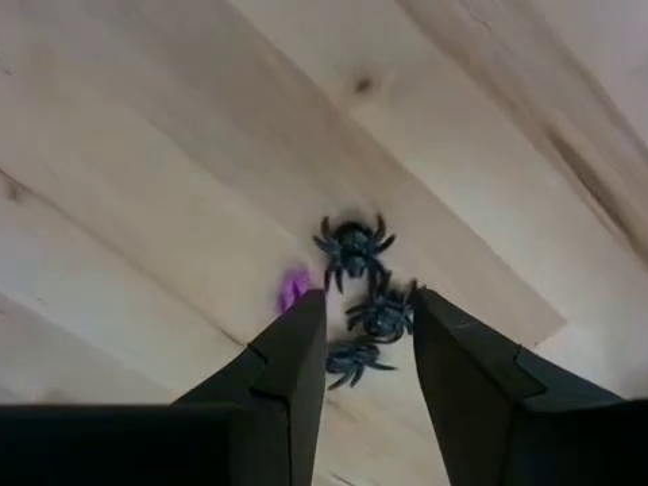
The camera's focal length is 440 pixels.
whats the distance gripper tips -> the small black spider at (384, 312)
2.2 inches

